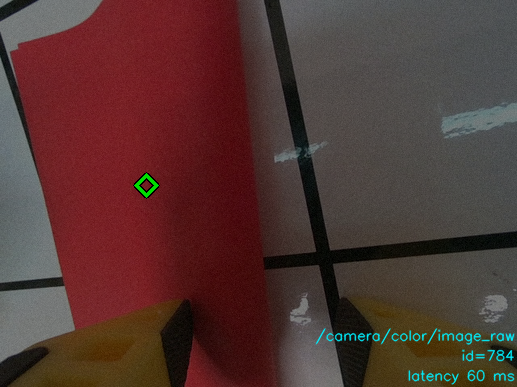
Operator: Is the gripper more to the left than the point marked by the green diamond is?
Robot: no
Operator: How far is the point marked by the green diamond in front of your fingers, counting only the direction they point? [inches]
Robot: 1.0 inches
